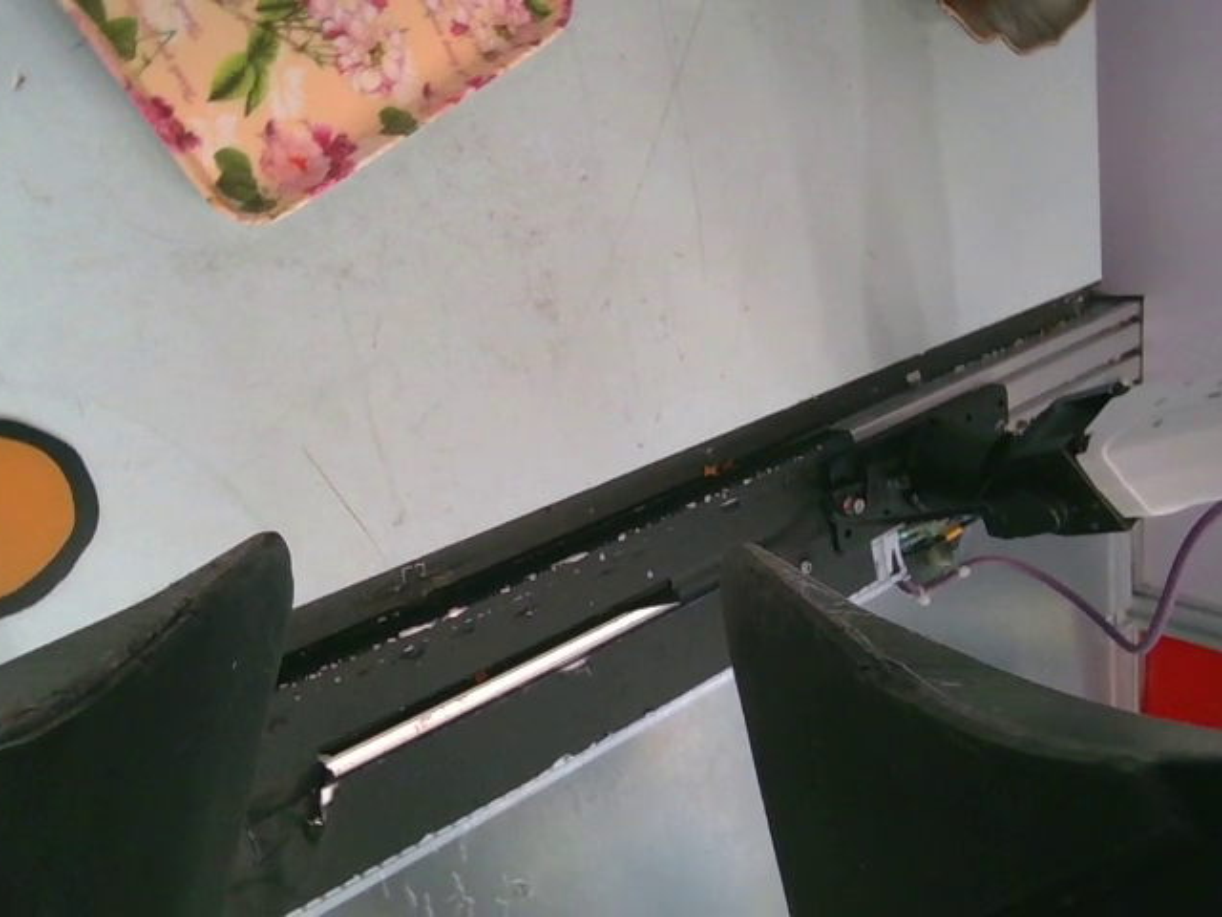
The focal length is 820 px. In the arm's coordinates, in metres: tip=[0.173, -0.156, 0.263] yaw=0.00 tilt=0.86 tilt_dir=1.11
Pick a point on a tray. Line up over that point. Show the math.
Tray: pixel (277, 86)
Where the gripper would land: (240, 430)
Error right in the picture ≈ 0.021 m
Error up in the picture ≈ 0.152 m
Picture right, in the arm's axes = (cos(yaw), sin(yaw)) = (cos(0.00), sin(0.00)) = (1.000, 0.000)
Picture up, in the arm's axes = (-sin(yaw), cos(yaw)) = (0.000, 1.000)
Move = error right · picture right + error up · picture up = 0.021 · (1.000, 0.000) + 0.152 · (0.000, 1.000) = (0.021, 0.152) m
Target = tip + move = (0.173, -0.156) + (0.021, 0.152) = (0.194, -0.004) m
Length of the move = √(0.021² + 0.152²) = 0.153 m
Lined up already (within 0.02 m)? 0.153 ≥ 0.02, so no
